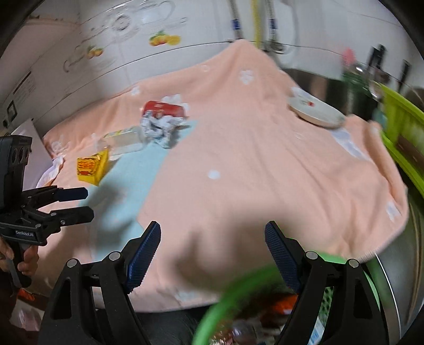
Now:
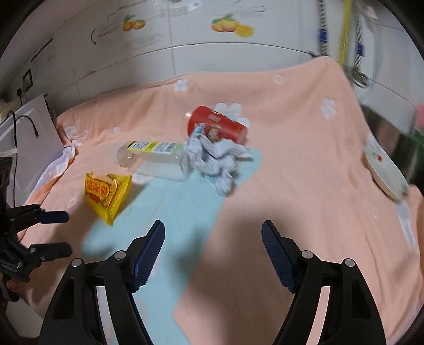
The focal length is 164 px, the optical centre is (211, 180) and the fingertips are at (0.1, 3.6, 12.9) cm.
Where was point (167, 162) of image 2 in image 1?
[132, 142]
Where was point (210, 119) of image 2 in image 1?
[156, 107]
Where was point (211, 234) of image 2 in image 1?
[160, 170]
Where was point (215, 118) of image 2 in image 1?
[159, 105]
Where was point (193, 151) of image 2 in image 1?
[144, 125]
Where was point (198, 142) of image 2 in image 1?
[147, 120]
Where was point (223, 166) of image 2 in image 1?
[164, 129]
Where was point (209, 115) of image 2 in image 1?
[155, 105]
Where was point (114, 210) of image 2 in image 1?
[99, 174]
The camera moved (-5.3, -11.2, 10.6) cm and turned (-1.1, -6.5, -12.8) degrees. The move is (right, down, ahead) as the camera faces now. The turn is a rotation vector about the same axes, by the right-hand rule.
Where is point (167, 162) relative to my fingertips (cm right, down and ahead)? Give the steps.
Same point in image 1: (132, 142)
Lens distortion: too large to triangulate
Estimated depth ≈ 28.2 cm
Right of the camera ≈ -7.7 cm
Down from the camera ≈ -3.2 cm
From the fingertips = (right, down, depth) - fingertips = (-7.7, -3.2, 28.2) - (0.1, 3.6, 12.9) = (-7.8, -6.8, 15.3) cm
Between the fingers? no
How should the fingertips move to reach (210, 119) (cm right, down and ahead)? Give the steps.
Same point in image 1: (156, 107)
Lens distortion: too large to triangulate
Estimated depth ≈ 29.3 cm
Right of the camera ≈ -0.2 cm
Down from the camera ≈ -11.4 cm
From the fingertips = (right, down, depth) - fingertips = (-0.2, -11.4, 29.3) - (0.1, 3.6, 12.9) = (-0.3, -15.0, 16.4) cm
Between the fingers? no
